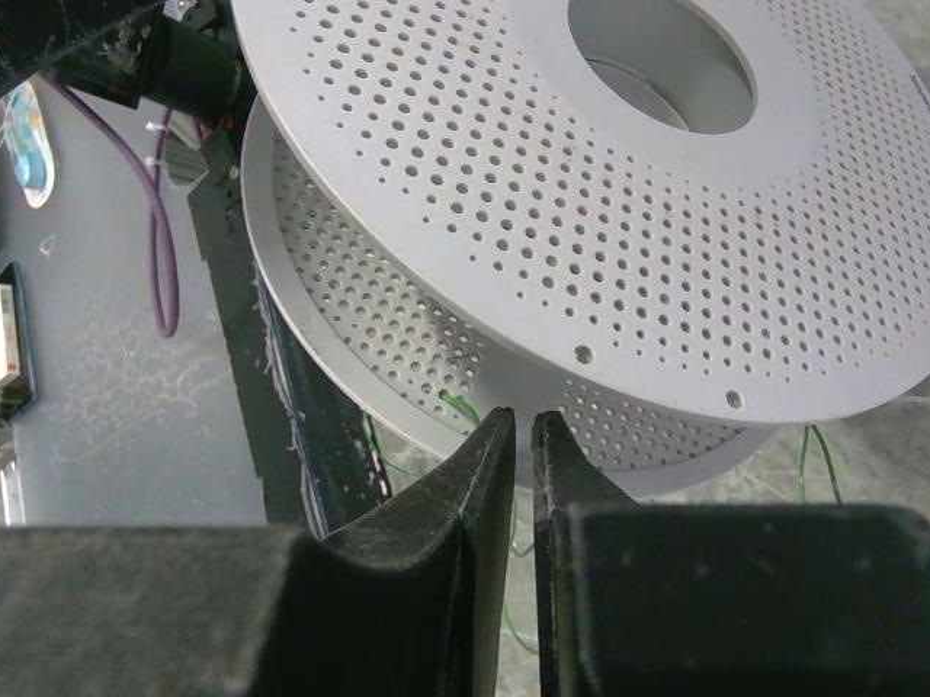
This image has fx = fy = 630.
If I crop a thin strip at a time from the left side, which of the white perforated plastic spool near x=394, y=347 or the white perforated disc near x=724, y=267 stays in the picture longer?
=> the white perforated disc
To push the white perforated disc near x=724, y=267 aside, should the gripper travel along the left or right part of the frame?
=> right
